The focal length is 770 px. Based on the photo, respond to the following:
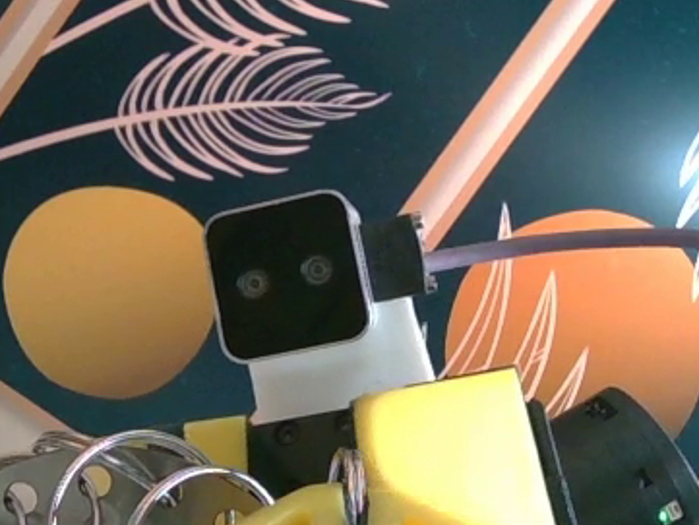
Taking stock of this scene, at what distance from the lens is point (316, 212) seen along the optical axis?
208mm

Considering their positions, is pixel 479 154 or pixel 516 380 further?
pixel 479 154

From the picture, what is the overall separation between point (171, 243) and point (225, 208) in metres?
0.05

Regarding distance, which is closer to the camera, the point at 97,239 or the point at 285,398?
the point at 285,398

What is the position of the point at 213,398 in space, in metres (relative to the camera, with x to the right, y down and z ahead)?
(-0.114, 0.113, 0.642)

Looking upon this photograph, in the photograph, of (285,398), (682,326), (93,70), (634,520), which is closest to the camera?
(285,398)

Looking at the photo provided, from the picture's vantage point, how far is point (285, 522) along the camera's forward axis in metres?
0.08

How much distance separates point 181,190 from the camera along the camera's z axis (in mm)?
624

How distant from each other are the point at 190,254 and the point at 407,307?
1.472ft

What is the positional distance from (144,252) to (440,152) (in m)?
0.26

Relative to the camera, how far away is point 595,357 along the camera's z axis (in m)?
0.65

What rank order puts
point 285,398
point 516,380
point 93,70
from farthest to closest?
point 93,70
point 285,398
point 516,380

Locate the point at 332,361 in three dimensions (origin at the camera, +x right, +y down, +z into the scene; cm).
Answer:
(-0.5, 2.6, 20.0)

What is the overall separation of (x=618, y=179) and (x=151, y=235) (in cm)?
38.9

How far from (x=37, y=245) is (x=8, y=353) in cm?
9.4

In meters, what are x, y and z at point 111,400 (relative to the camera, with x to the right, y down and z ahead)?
(-0.199, 0.115, 0.638)

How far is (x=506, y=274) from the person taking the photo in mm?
643

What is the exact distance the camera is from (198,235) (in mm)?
629

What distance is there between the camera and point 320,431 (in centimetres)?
19.2

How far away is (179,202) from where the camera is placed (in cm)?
62.5

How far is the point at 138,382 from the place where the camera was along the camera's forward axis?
2.092ft

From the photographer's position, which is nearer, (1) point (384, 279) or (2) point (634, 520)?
(1) point (384, 279)

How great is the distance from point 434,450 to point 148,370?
553 millimetres
